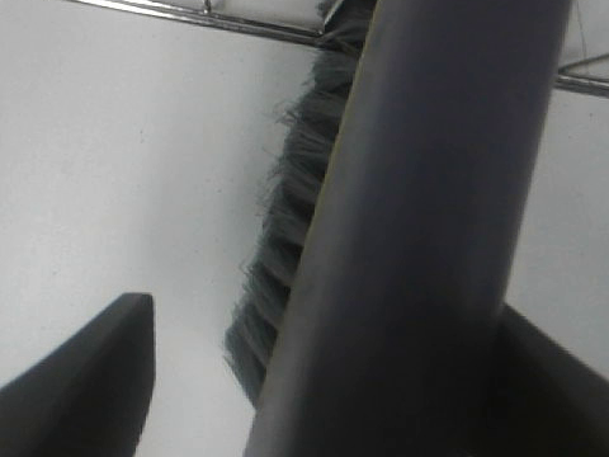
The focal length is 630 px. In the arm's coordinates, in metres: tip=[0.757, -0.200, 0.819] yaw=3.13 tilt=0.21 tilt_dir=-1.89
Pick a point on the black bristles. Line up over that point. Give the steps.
Black bristles: at (291, 208)
Going straight down, the gripper lands at: (306, 337)
Error right in the picture ~ 0.002 m
Error up in the picture ~ 0.007 m
Picture right, in the arm's axes = (cos(yaw), sin(yaw)) = (cos(3.13), sin(3.13)) = (-1.000, 0.012)
Picture up, in the arm's axes = (-sin(yaw), cos(yaw)) = (-0.012, -1.000)
Move = error right * picture right + error up * picture up = 0.002 * (-1.000, 0.012) + 0.007 * (-0.012, -1.000) = (-0.002, -0.007) m
Target = tip + move = (0.757, -0.200) + (-0.002, -0.007) = (0.755, -0.207) m
Distance to move = sqrt((-0.002)**2 + (-0.007)**2) = 0.007 m
Already lined up (within 0.02 m)? 0.007 < 0.02, so yes
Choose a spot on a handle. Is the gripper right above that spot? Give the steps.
Handle: at (432, 208)
Going straight down, the gripper lands at: (306, 337)
Error right in the picture ~ 0.018 m
Error up in the picture ~ 0.029 m
Picture right, in the arm's axes = (cos(yaw), sin(yaw)) = (cos(3.13), sin(3.13)) = (-1.000, 0.012)
Picture up, in the arm's axes = (-sin(yaw), cos(yaw)) = (-0.012, -1.000)
Move = error right * picture right + error up * picture up = 0.018 * (-1.000, 0.012) + 0.029 * (-0.012, -1.000) = (-0.018, -0.029) m
Target = tip + move = (0.757, -0.200) + (-0.018, -0.029) = (0.739, -0.229) m
Distance to move = sqrt((-0.018)**2 + (-0.029)**2) = 0.034 m
Lined up (within 0.02 m)? 0.034 >= 0.02, so no
